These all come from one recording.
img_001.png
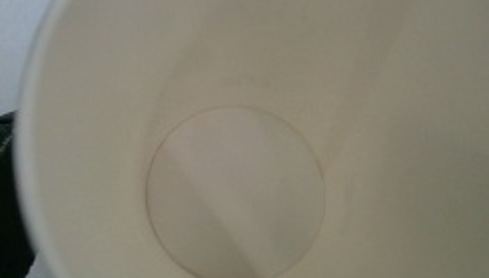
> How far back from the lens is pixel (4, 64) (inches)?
5.2
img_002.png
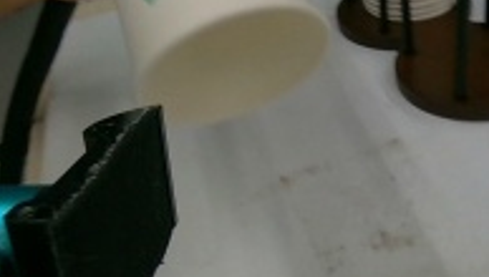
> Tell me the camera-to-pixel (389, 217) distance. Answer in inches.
10.7
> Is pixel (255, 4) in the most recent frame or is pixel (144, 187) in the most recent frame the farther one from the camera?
pixel (255, 4) in the most recent frame
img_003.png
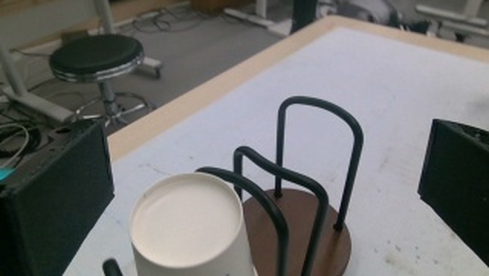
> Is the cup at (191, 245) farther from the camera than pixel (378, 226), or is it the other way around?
pixel (378, 226)
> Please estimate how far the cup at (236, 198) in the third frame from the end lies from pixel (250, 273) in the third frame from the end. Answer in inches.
0.8
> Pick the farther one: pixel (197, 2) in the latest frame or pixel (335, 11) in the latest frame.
pixel (197, 2) in the latest frame
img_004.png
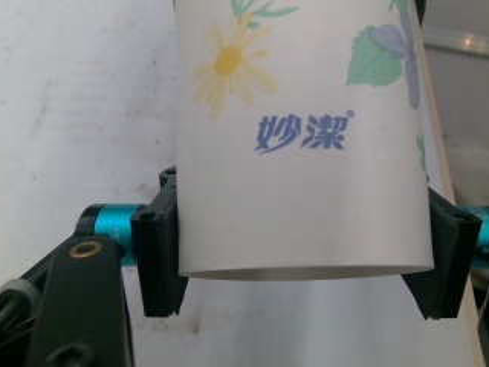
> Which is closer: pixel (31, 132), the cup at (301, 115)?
cup at (301, 115)
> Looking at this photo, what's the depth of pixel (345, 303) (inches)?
6.7
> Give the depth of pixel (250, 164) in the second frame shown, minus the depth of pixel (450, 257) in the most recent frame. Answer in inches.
10.2
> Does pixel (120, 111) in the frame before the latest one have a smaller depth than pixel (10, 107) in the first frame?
Nope.
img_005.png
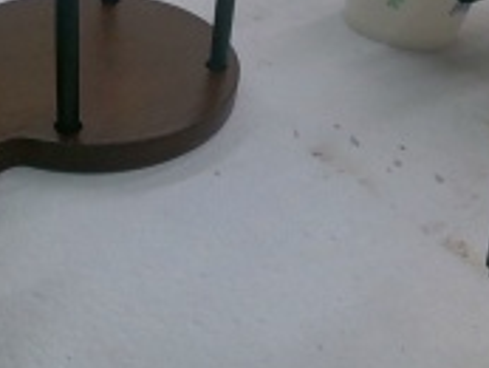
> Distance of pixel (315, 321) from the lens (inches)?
6.2
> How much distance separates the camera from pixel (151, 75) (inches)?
8.5
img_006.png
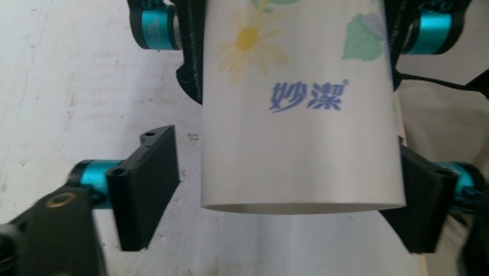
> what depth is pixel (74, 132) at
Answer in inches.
7.5
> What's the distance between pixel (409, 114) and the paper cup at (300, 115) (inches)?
15.5
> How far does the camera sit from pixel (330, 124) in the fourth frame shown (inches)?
2.5
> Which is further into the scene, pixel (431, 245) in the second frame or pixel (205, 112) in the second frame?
pixel (431, 245) in the second frame
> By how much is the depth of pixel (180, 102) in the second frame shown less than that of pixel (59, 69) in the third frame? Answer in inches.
32.7
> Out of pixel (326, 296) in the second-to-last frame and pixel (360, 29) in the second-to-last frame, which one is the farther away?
pixel (360, 29) in the second-to-last frame
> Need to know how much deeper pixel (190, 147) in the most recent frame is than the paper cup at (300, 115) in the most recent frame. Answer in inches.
5.5
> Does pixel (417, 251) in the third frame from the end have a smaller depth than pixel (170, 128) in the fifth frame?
Yep.
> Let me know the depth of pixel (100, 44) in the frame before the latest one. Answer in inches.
8.9
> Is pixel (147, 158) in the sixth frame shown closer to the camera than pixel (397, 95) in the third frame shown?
Yep.
